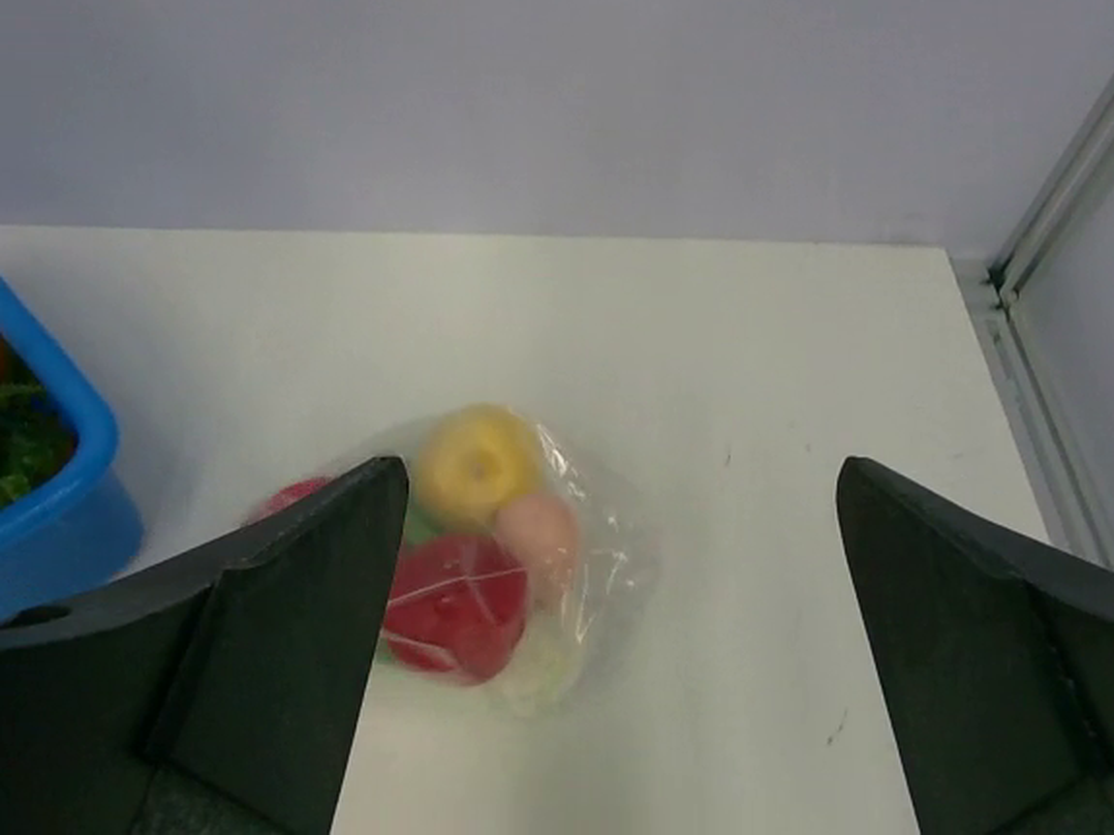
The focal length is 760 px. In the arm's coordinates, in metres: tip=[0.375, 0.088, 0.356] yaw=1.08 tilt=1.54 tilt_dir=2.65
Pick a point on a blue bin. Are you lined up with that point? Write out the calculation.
Blue bin: pixel (70, 533)
Where the gripper would land, going straight down: (599, 796)
Gap right in the image ≈ -0.290 m
Gap up in the image ≈ 0.109 m
Image right, in the arm's axes = (cos(yaw), sin(yaw)) = (cos(1.08), sin(1.08)) = (0.471, 0.882)
Image up, in the arm's axes = (-sin(yaw), cos(yaw)) = (-0.882, 0.471)
Move = gap right × image right + gap up × image up = -0.290 × (0.471, 0.882) + 0.109 × (-0.882, 0.471) = (-0.233, -0.204) m
Goal = tip + move = (0.375, 0.088) + (-0.233, -0.204) = (0.142, -0.116) m
Distance to move = √((-0.233)² + (-0.204)²) = 0.310 m
Lined up (within 0.02 m)? 0.310 ≥ 0.02, so no
